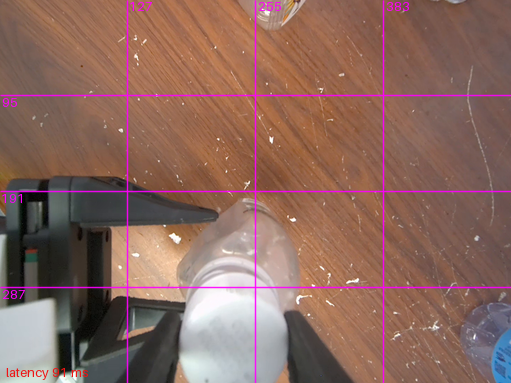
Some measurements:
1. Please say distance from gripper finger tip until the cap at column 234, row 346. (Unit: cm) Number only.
1.7
